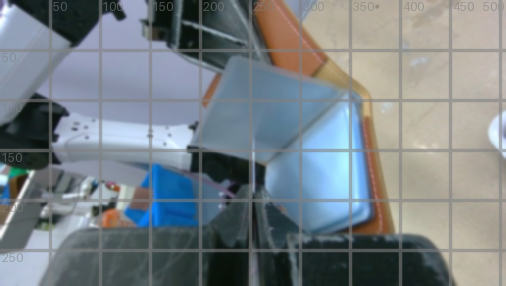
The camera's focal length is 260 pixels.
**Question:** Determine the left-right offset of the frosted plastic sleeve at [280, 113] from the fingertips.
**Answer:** Right 0.014 m.

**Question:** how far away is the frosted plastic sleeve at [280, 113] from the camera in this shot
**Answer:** 0.142 m.

